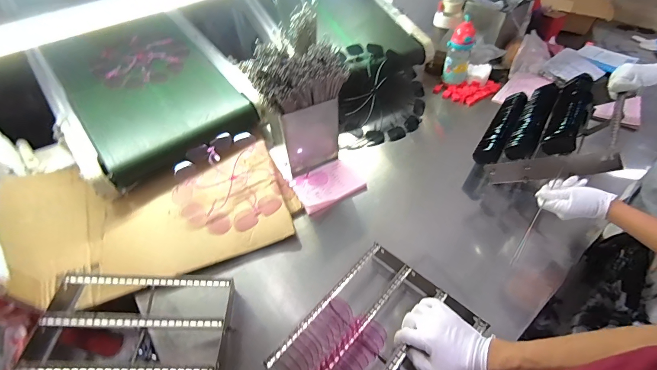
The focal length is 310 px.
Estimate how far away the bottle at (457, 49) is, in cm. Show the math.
Edges: (468, 14), (450, 84)
Physical size ~ 23.8 cm
Size in the image = sqrt((468 - 450)**2 + (84 - 14)**2) = 72 px
Distance from the camera = focal length * physical size / size in the image = 310 * 23.8 / 72 = 102.5 cm
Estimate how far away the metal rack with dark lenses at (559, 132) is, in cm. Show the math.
Edges: (480, 140), (620, 124)
Physical size ~ 35.1 cm
Size in the image = sqrt((620 - 480)**2 + (140 - 124)**2) = 141 px
Distance from the camera = focal length * physical size / size in the image = 310 * 35.1 / 141 = 77.2 cm
